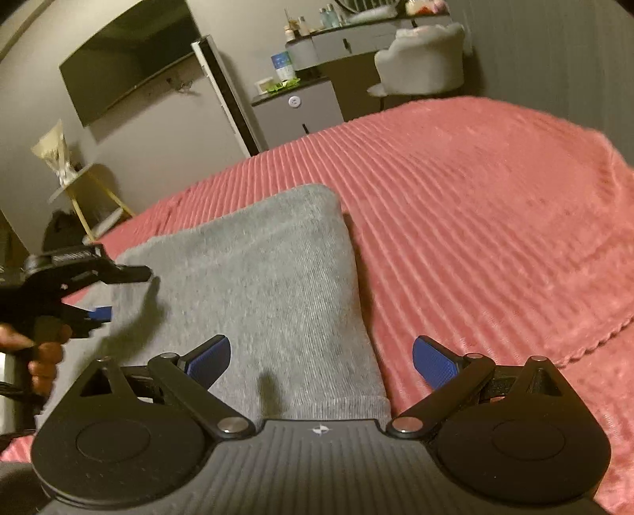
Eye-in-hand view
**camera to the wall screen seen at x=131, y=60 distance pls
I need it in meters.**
1.170

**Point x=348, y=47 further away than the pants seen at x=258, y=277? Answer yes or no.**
yes

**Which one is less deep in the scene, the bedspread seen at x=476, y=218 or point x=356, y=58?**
bedspread seen at x=476, y=218

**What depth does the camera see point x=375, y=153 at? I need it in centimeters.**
39.2

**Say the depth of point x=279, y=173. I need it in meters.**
0.450

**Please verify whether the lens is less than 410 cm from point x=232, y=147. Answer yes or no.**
yes

